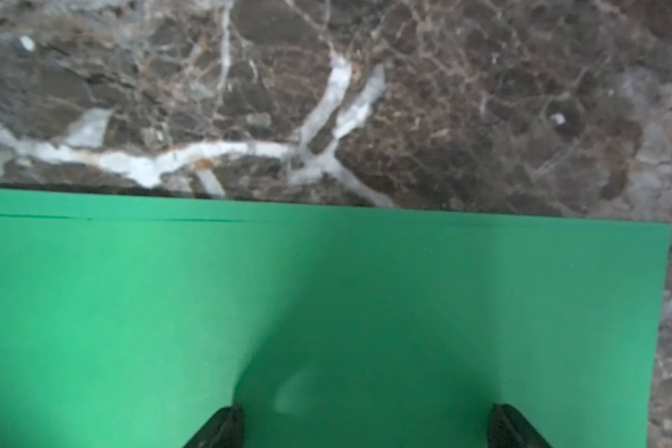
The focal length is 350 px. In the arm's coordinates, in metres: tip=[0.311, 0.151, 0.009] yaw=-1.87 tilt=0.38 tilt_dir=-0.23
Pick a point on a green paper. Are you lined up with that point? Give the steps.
Green paper: at (74, 321)
Going straight down, the gripper lands at: (361, 420)
Gap right in the picture ≈ -0.078 m
Gap up in the picture ≈ 0.026 m
Picture right, in the arm's axes = (cos(yaw), sin(yaw)) = (cos(-1.87), sin(-1.87)) = (-0.295, -0.956)
Picture up, in the arm's axes = (-sin(yaw), cos(yaw)) = (0.956, -0.295)
Move = gap right × picture right + gap up × picture up = -0.078 × (-0.295, -0.956) + 0.026 × (0.956, -0.295) = (0.048, 0.067) m
Target = tip + move = (0.311, 0.151) + (0.048, 0.067) = (0.359, 0.218) m
Length of the move = √(0.048² + 0.067²) = 0.082 m
Lined up (within 0.02 m)? 0.082 ≥ 0.02, so no
